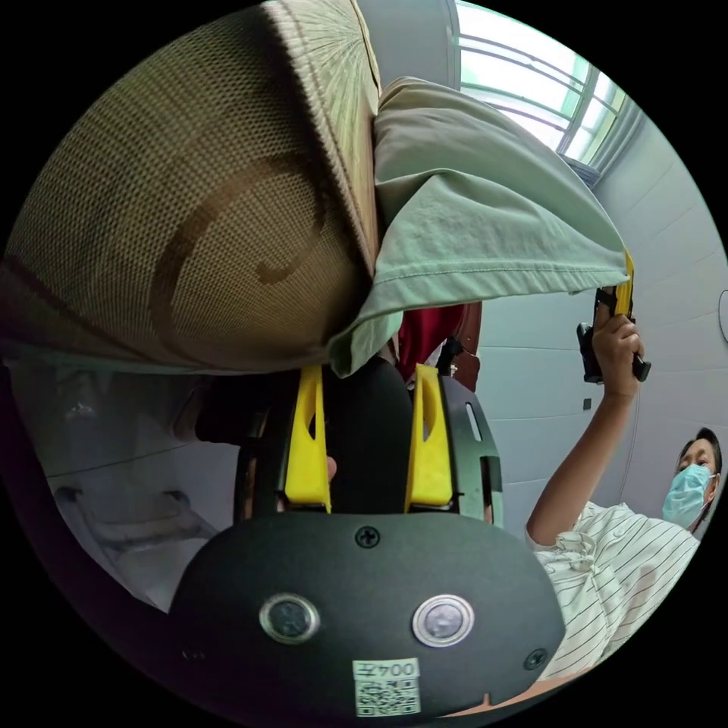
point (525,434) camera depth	5.1 ft
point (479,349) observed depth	5.4 ft
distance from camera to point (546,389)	5.0 ft
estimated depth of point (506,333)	5.3 ft
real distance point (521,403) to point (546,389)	1.0 ft
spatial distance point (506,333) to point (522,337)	0.6 ft
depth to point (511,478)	5.1 ft
